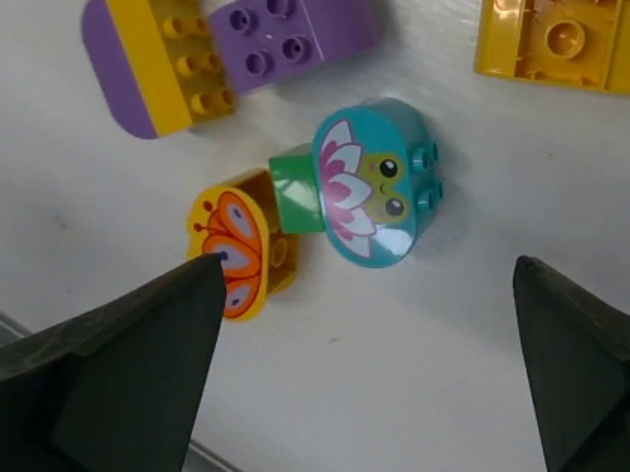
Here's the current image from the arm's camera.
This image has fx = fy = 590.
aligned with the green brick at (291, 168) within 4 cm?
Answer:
No
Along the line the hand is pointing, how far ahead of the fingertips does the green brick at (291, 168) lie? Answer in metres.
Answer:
0.073 m
